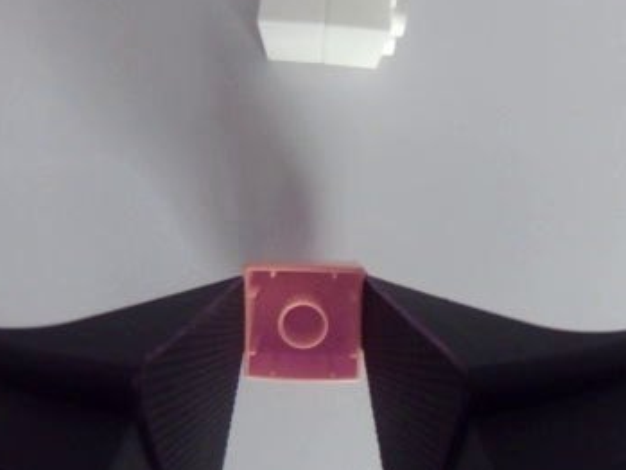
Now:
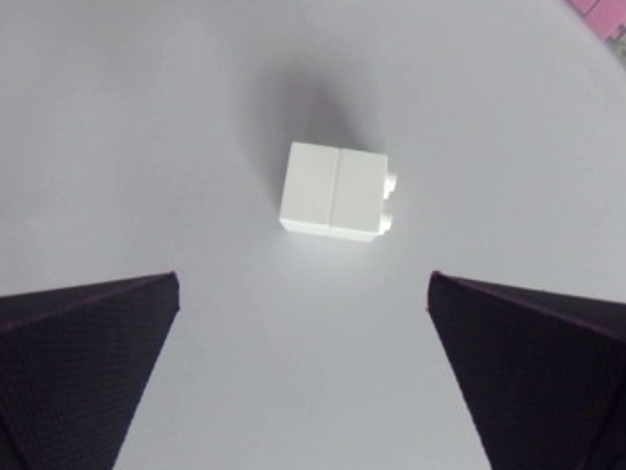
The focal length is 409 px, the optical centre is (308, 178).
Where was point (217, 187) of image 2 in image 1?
[184, 22]
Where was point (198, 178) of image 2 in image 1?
[161, 16]
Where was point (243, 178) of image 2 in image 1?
[214, 8]
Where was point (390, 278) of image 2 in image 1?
[404, 113]
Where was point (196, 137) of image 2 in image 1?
out of view
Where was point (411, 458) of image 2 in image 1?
hidden
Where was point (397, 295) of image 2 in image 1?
[415, 133]
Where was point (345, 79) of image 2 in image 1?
out of view
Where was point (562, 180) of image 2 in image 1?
[588, 16]
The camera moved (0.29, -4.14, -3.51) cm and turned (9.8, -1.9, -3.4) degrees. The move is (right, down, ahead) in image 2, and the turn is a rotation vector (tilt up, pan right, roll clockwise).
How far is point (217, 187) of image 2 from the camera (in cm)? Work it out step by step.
Match in image 1: (184, 22)
Lens distortion: too large to triangulate
Depth: about 19.0 cm
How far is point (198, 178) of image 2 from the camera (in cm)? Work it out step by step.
Match in image 1: (161, 16)
Lens distortion: too large to triangulate
Depth: about 19.2 cm
